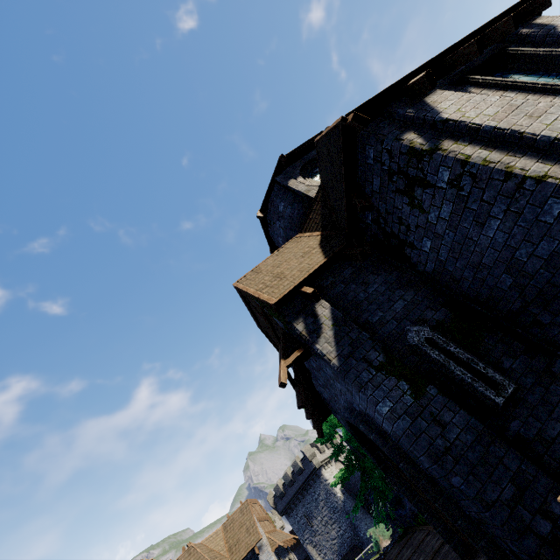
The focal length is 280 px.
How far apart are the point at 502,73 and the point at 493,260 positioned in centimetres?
426

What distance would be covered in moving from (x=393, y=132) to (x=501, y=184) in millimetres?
2023

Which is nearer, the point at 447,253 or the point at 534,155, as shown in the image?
the point at 534,155

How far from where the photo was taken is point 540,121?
4008 mm

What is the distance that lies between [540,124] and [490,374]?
13.1ft

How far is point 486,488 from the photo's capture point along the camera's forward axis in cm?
400

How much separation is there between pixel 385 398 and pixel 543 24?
27.8ft

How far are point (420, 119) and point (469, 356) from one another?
4.38 m

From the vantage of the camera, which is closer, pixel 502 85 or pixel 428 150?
pixel 428 150

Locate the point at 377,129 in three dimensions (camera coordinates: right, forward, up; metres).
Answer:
(1.84, 5.28, 2.84)

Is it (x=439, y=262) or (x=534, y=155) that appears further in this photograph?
(x=439, y=262)

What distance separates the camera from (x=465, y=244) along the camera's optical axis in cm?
509

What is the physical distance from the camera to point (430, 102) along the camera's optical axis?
5.04 meters

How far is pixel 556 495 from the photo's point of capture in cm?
380

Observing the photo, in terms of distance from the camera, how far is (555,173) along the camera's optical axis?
11.8 ft

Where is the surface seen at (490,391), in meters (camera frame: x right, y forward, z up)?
(3.61, 4.80, -1.91)

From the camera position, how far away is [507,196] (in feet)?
13.3

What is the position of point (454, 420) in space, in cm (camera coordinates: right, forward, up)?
(285, 457, -229)

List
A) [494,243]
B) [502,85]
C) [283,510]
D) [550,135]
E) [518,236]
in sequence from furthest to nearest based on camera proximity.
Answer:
1. [283,510]
2. [502,85]
3. [494,243]
4. [518,236]
5. [550,135]

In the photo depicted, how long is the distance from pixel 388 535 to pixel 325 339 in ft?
87.7

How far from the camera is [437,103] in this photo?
4.96 metres

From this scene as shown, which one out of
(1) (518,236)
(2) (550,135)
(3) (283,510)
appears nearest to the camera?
(2) (550,135)

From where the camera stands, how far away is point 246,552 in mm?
22062
